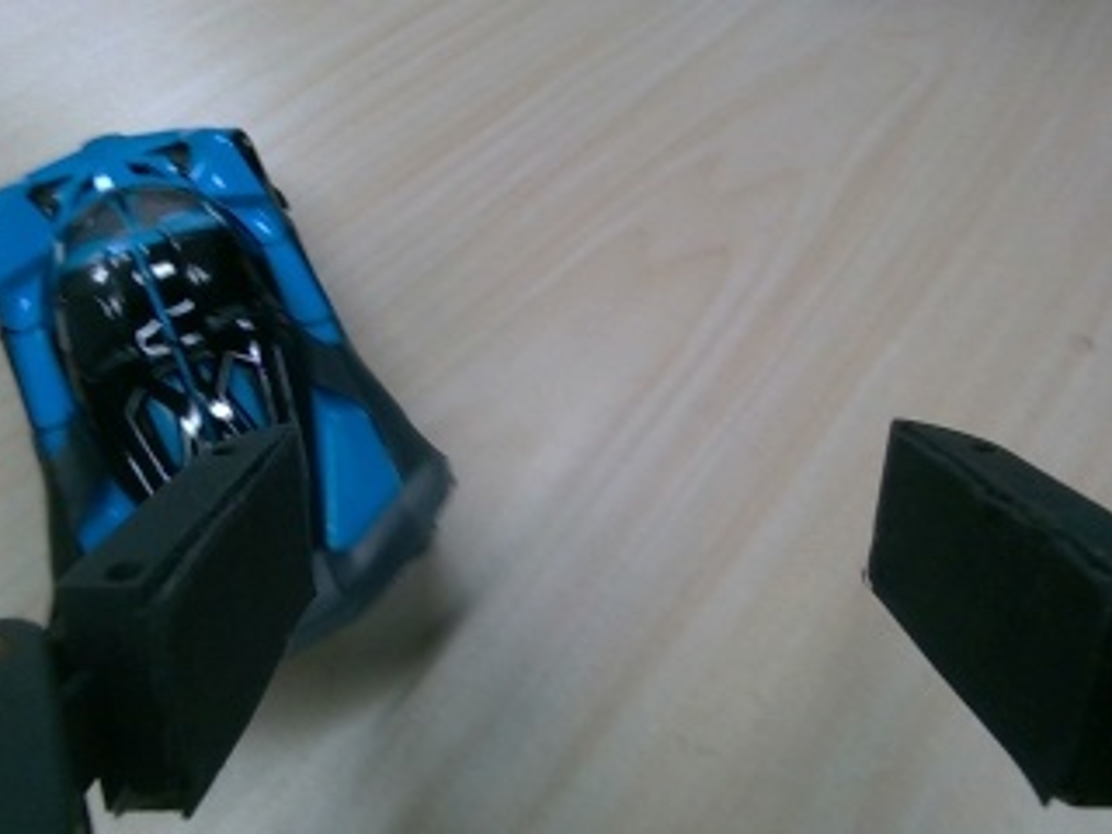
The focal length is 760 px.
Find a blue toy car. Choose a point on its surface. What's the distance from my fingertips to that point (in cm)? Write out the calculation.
Where the fingertips would meet: at (582, 467), depth ≈ 11.4 cm
Blue toy car: at (151, 293), depth ≈ 14.4 cm
Forward = object depth − fingertip depth = 14.4 − 11.4 = 3.0 cm
Right of the fingertips ≈ -8.0 cm
Down from the fingertips ≈ -3.1 cm
Distance = √(forward² + right² + down²) = √(3.0² + (-8.0)² + (-3.1)²) = 9.1 cm
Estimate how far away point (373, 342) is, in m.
0.184
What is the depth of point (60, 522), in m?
0.124
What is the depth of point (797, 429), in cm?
17.7
